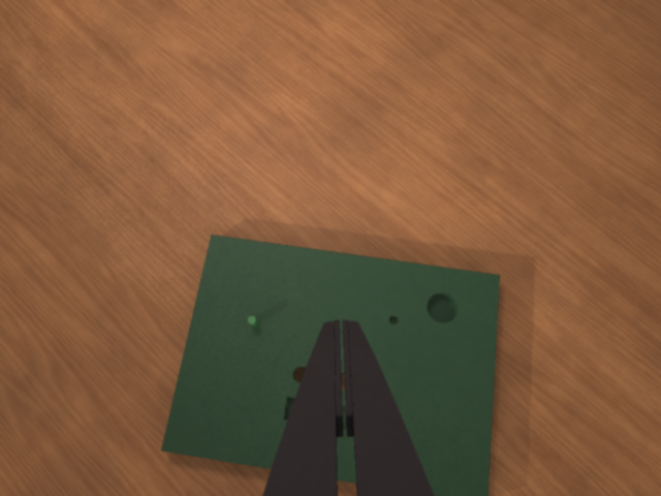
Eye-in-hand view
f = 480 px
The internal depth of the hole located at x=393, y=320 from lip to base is 0.4 cm.
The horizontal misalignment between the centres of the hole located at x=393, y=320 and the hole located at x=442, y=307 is 3.3 cm.
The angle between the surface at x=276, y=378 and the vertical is 90 deg.
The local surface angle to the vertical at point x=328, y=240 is 90 deg.
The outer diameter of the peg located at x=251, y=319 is 0.5 cm.
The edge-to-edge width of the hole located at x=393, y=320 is 0.6 cm.
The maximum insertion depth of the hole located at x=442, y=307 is 0.7 cm.
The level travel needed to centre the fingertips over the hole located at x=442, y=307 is 7.5 cm.
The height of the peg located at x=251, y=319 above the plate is 1.1 cm.
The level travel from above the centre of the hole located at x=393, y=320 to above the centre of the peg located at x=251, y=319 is 9.0 cm.
